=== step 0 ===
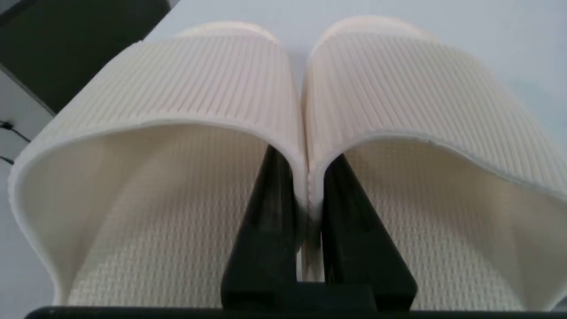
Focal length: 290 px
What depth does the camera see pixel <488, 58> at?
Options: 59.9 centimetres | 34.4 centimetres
34.4 centimetres
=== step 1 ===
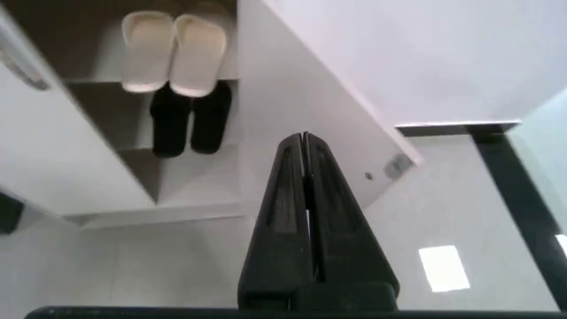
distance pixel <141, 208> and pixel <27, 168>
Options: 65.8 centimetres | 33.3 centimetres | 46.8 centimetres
33.3 centimetres
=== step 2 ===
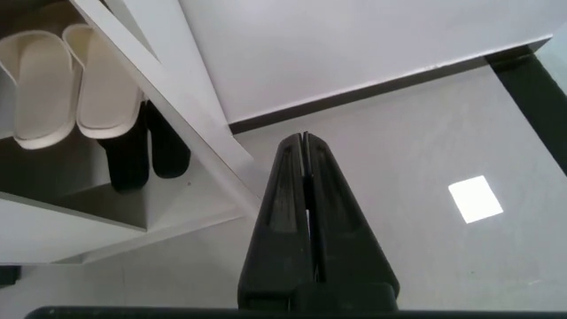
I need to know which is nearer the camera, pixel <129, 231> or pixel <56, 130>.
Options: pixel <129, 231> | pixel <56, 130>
pixel <56, 130>
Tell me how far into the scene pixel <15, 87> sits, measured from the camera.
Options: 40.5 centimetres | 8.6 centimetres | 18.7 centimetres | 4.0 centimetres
40.5 centimetres
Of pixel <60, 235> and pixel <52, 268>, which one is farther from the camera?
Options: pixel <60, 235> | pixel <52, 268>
pixel <52, 268>
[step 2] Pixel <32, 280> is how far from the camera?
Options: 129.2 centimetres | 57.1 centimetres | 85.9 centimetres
85.9 centimetres
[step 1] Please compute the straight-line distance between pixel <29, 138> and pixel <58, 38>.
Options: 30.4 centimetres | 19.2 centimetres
19.2 centimetres
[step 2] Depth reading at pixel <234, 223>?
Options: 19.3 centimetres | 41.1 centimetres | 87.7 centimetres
87.7 centimetres
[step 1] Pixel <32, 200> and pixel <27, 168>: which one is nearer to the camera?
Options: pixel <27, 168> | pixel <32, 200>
pixel <27, 168>
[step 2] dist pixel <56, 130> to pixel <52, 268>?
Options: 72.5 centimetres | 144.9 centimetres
72.5 centimetres
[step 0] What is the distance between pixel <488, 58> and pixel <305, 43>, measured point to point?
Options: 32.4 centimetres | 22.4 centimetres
22.4 centimetres
